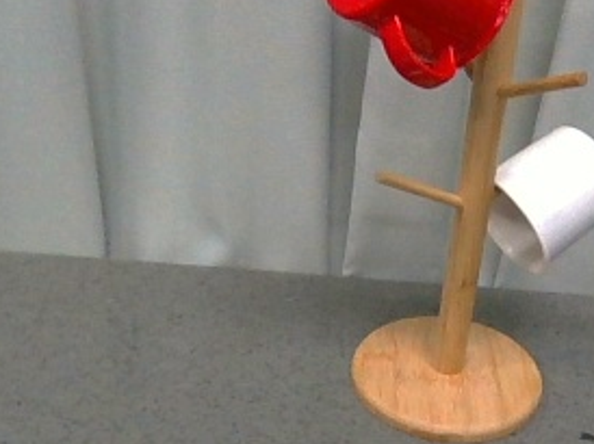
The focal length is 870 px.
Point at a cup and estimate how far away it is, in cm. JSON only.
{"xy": [560, 185], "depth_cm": 50.6}
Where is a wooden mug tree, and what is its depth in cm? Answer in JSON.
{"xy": [449, 380], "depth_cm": 57.8}
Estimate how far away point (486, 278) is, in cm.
70.9
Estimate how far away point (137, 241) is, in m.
0.718
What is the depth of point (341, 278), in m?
0.709
